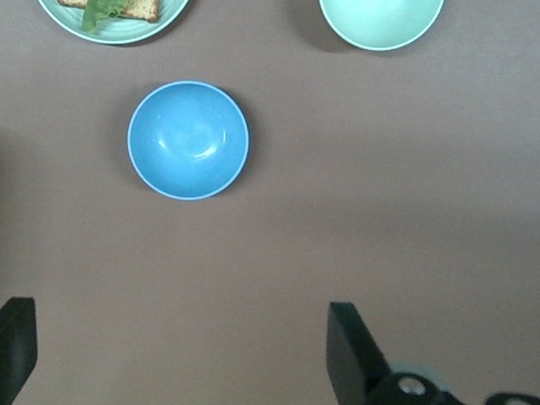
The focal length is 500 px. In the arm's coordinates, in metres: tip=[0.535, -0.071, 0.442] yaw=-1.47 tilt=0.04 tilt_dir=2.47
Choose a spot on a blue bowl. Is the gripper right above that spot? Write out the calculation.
Blue bowl: pixel (187, 140)
Spot straight below the gripper: (215, 150)
Gap right in the picture: about -0.035 m
Gap up in the picture: about 0.013 m
Picture right, in the arm's axes = (cos(yaw), sin(yaw)) = (cos(-1.47), sin(-1.47)) = (0.101, -0.995)
Picture up, in the arm's axes = (-sin(yaw), cos(yaw)) = (0.995, 0.101)
Move = gap right * picture right + gap up * picture up = -0.035 * (0.101, -0.995) + 0.013 * (0.995, 0.101) = (0.009, 0.036) m
New position = tip + move = (0.535, -0.071) + (0.009, 0.036) = (0.544, -0.035) m
Distance to move = sqrt(0.009^2 + 0.036^2) = 0.037 m
Lined up (within 0.02 m)? 0.037 >= 0.02, so no
